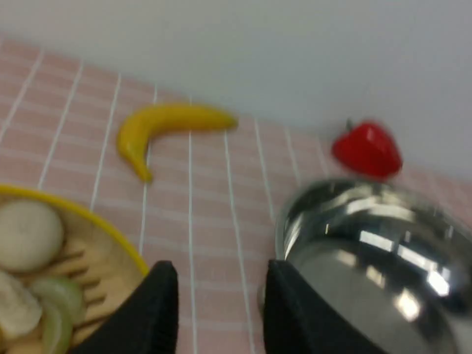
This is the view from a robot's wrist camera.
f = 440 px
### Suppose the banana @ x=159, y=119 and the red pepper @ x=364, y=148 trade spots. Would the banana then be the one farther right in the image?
yes

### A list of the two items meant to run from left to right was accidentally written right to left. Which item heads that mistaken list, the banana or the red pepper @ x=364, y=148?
the red pepper

